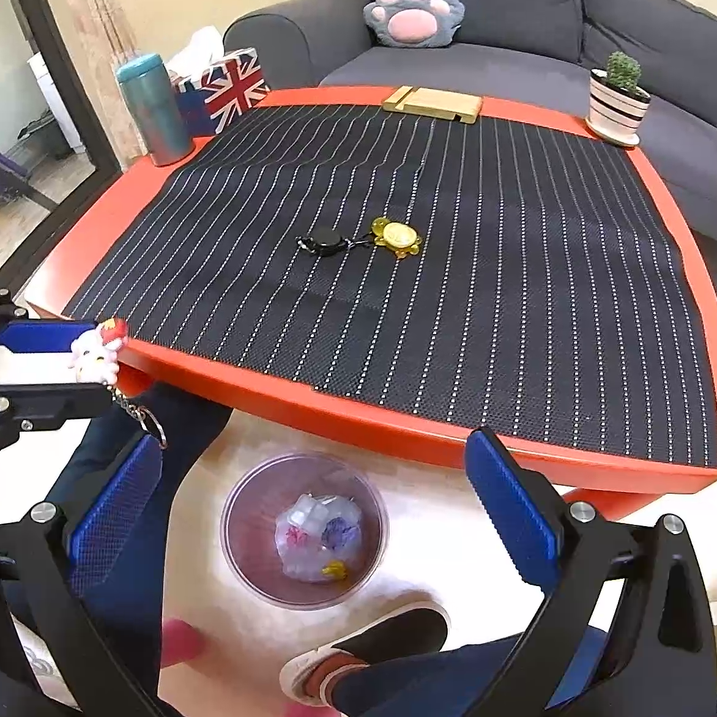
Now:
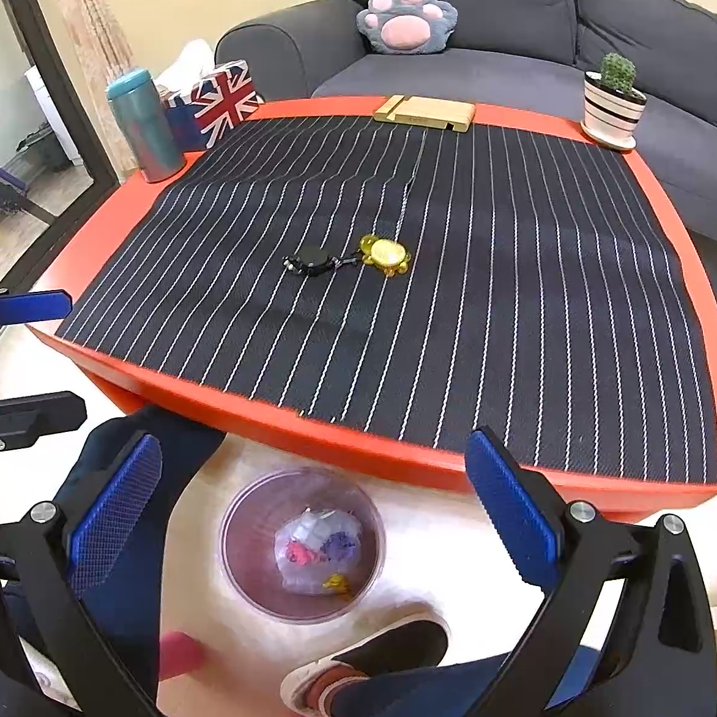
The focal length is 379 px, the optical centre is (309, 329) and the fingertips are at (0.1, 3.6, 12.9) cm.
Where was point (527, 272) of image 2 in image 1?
[534, 259]
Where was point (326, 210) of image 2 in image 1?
[338, 194]
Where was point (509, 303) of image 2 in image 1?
[518, 288]
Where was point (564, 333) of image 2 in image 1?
[571, 319]
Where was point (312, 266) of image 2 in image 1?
[325, 246]
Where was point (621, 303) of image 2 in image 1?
[626, 293]
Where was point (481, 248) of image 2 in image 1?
[489, 234]
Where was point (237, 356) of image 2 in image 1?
[250, 332]
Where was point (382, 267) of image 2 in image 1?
[394, 249]
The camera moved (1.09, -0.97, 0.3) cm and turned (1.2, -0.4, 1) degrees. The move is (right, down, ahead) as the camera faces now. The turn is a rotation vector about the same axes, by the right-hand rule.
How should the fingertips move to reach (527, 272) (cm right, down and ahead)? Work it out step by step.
In image 1: (534, 259)
Lens distortion: too large to triangulate
Depth by eye ≈ 25.2 cm
Right of the camera ≈ 16.6 cm
Down from the camera ≈ -4.3 cm
Offset = (right, down, depth) - fingertips = (16.6, -4.3, 25.2) - (0.1, 3.6, 12.9) = (16.5, -7.9, 12.3) cm
Between the fingers? no
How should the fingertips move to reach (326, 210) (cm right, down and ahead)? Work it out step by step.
In image 1: (338, 194)
Lens distortion: small
Without the rotation = (338, 194) rotated by (-1.2, 0.4, -1) degrees = (338, 202)
Shift in x = 338 - 326 = 12 px
Pixels from centre = 338 - 309 = 29 px
Depth = (focal length × move right - pixels from centre × move ahead) / shift = (379 × 1.09 - 29 × 0.3) / 12 = (413.11 - 8.7) / 12 = 404.41 / 12 = 33.7 cm
Right of the camera ≈ 1.6 cm
Down from the camera ≈ -11.0 cm
Offset = (right, down, depth) - fingertips = (1.6, -11.0, 33.7) - (0.1, 3.6, 12.9) = (1.5, -14.6, 20.8) cm
Between the fingers? no
